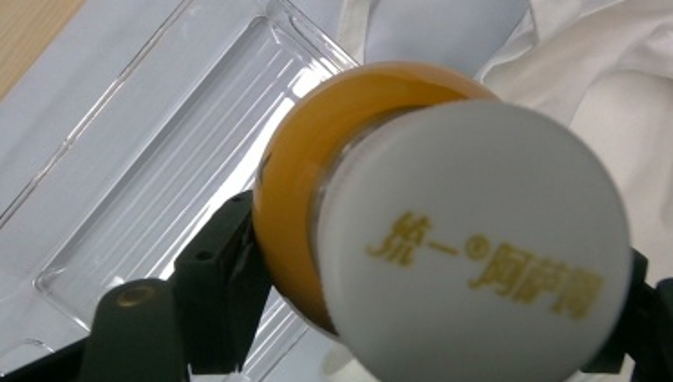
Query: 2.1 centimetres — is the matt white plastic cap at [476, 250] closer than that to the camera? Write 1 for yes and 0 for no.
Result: 0
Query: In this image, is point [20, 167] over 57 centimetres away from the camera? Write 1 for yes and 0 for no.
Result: 0
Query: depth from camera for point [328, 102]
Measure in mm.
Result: ~77 millimetres
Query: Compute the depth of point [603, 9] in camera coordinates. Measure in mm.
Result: ~201 millimetres
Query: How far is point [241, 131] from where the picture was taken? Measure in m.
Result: ~0.277 metres
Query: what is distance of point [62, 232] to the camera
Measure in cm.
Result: ~28.5 centimetres
